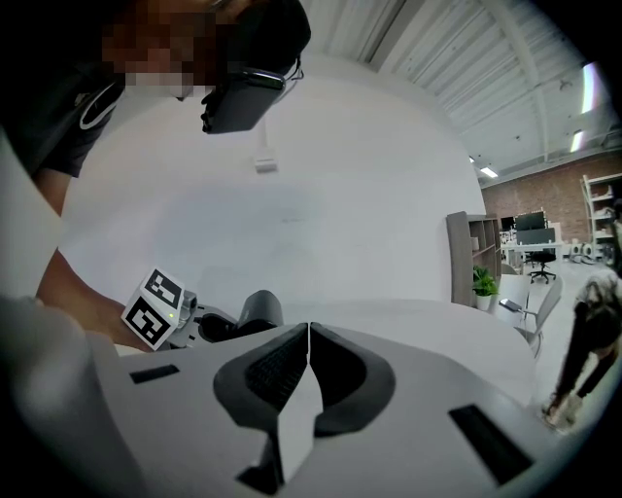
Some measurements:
Question: Measure point (243, 162) to point (375, 141), straight line. (Unit: m)
Answer: 0.672 meters

Question: Check whether point (243, 162) lies at a greater depth than point (375, 141).
Answer: No

Question: Point (318, 271): less than 0.44 meters from camera?
Answer: No

